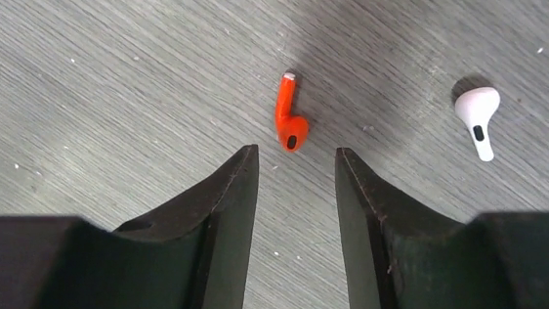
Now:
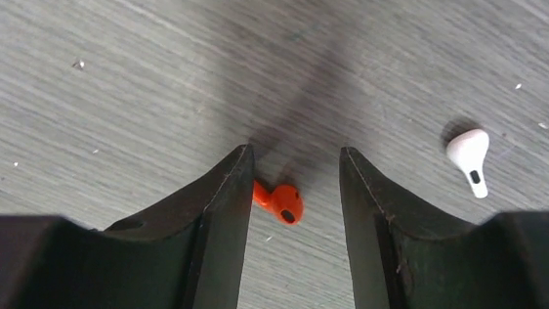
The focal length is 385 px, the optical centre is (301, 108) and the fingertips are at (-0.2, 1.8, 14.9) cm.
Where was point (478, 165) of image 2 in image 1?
[484, 124]
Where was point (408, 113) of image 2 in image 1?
[422, 63]
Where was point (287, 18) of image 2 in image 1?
out of view
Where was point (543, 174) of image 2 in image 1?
out of view
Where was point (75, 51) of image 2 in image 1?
out of view
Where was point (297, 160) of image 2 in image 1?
[309, 94]
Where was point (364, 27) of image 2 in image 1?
out of view
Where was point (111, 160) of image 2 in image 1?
[148, 69]
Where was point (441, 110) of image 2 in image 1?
[455, 64]
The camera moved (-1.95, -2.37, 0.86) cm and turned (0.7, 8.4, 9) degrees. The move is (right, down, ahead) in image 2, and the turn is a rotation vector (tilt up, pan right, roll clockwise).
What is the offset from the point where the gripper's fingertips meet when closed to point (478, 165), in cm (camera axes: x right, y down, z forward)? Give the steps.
Same point in image 1: (484, 124)
Lens distortion: small
Corrected for the turn = (484, 124) rotated by (-0.7, -8.4, -9) degrees = (420, 105)
Parallax in y = 105 - 165 = -60 px
Pixels from centre = 105 - 108 = -3 px
Depth = (focal length * move down - pixels from centre * move ahead) / parallax = (385 * (-2.37) - (-3) * 0.86) / (-60) = (-912.45 - (-2.58)) / (-60) = -909.87 / (-60) = 15.2 cm
Right of the camera = (x - centre x) * depth / focal length = (478 - 301) * 15.2 / 385 = 7.0 cm
Down from the camera = (y - centre y) * depth / focal length = (165 - 108) * 15.2 / 385 = 2.3 cm
Offset = (right, down, depth) - fingertips = (7.0, 2.3, 15.2) - (-0.2, 1.8, 14.9) = (7.2, 0.5, 0.3) cm
Is that point where the fingertips would close? no
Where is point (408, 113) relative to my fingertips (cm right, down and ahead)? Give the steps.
Same point in image 1: (422, 63)
Lens distortion: small
Corrected for the turn = (422, 63) rotated by (-0.7, -8.4, -9) degrees = (355, 56)
Parallax in y = 56 - 113 = -57 px
Pixels from centre = 56 - 108 = -52 px
Depth = (focal length * move down - pixels from centre * move ahead) / parallax = (385 * (-2.37) - (-52) * 0.86) / (-57) = (-912.45 - (-44.72)) / (-57) = -867.73 / (-57) = 15.2 cm
Right of the camera = (x - centre x) * depth / focal length = (408 - 301) * 15.2 / 385 = 4.2 cm
Down from the camera = (y - centre y) * depth / focal length = (113 - 108) * 15.2 / 385 = 0.2 cm
Offset = (right, down, depth) - fingertips = (4.2, 0.2, 15.2) - (-0.2, 1.8, 14.9) = (4.4, -1.6, 0.3) cm
Is that point where the fingertips would close? maybe
